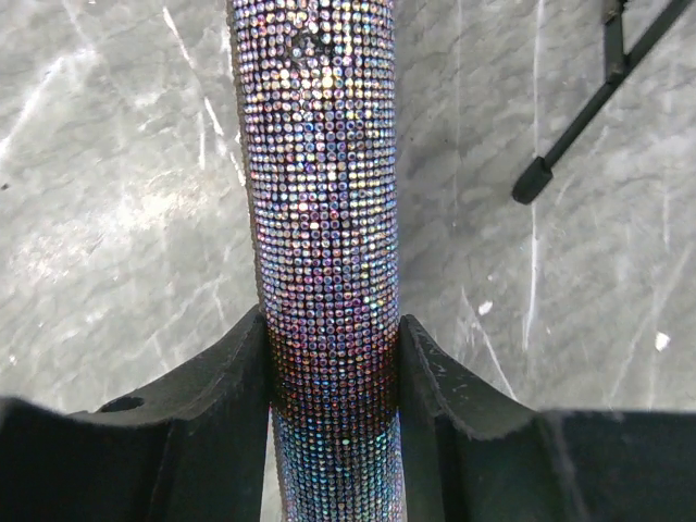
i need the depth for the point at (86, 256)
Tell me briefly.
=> Approximately 20.9 centimeters.
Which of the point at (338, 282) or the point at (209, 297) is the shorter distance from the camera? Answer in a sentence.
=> It's the point at (338, 282).
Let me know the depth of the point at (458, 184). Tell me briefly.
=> Somewhere near 22.6 centimeters.
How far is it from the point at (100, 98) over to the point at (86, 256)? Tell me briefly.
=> 6.8 centimeters or so.
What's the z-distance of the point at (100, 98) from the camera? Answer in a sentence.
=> The camera is 20.1 centimeters from the point at (100, 98).
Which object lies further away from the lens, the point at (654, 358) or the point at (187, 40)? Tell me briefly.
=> Looks like the point at (654, 358).
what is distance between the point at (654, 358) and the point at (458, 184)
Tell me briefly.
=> Around 15.0 centimeters.
